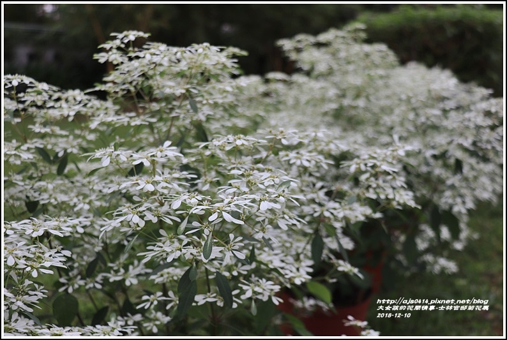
Please tell me whether the green leaf located at x=186, y=298 or the red planter located at x=327, y=319 is farther from the camera.
[A] the red planter [B] the green leaf
A
How far is it from the green leaf located at x=186, y=298 over to the red planter located at x=327, y=319?
[A] 88 centimetres [B] 135 centimetres [C] 206 centimetres [D] 58 centimetres
D
how wide is the green leaf located at x=186, y=298, more than 5 centimetres?
[A] No [B] Yes
A
